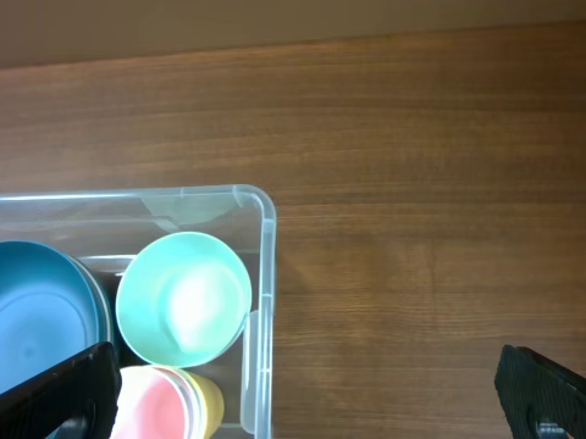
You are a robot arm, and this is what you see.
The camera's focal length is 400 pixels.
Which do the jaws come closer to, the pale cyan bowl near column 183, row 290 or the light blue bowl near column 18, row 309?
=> pale cyan bowl
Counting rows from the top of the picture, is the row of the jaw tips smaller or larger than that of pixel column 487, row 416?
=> smaller
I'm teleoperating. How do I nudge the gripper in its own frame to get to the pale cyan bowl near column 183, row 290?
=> left 13.7 cm, down 16.1 cm, forward 25.9 cm
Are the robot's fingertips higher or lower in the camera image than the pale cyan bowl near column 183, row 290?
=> lower
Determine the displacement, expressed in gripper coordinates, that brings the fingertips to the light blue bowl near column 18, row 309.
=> left 30.1 cm, down 17.5 cm, forward 24.6 cm
